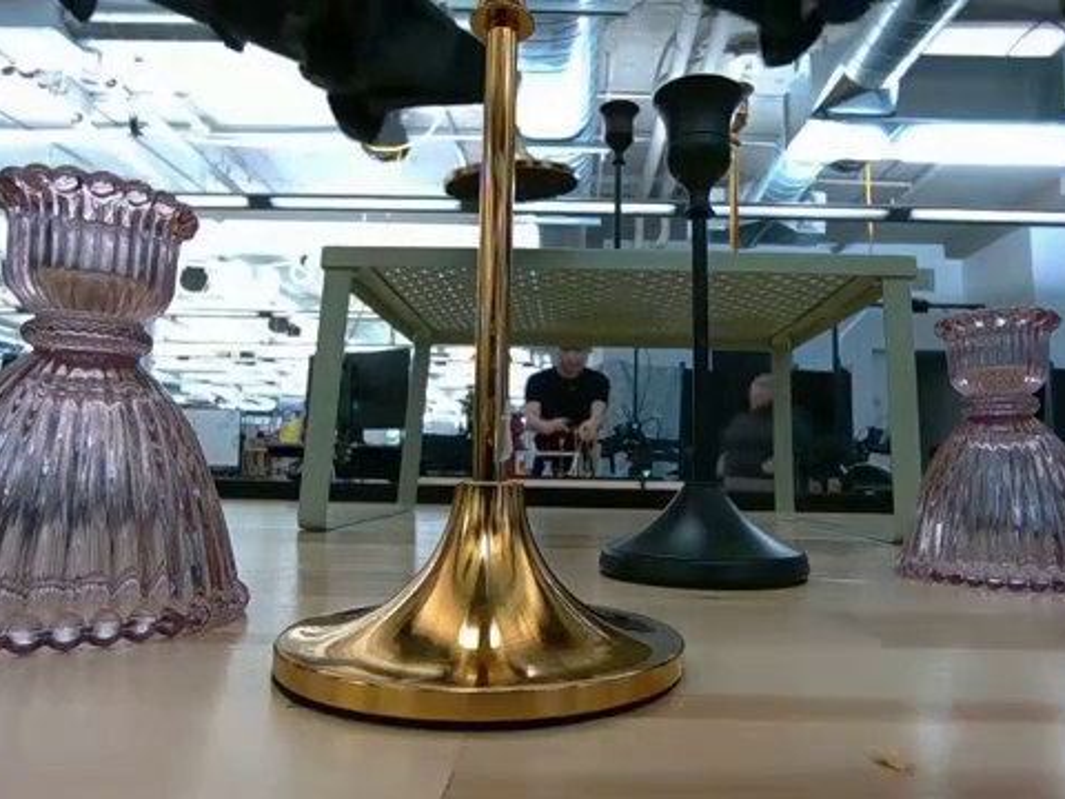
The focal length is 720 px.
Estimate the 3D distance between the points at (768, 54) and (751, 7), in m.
0.067
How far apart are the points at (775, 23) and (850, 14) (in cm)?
3.8
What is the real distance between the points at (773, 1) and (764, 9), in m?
0.006
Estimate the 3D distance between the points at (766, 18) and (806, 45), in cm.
4.9
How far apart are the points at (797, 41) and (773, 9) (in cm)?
4.9
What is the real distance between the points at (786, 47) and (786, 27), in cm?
3.6
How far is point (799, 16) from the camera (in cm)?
41.4
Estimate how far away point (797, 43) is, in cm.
40.6
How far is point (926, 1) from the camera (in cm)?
36.8
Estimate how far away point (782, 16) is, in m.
0.366
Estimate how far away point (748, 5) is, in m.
0.362
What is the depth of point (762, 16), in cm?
36.9
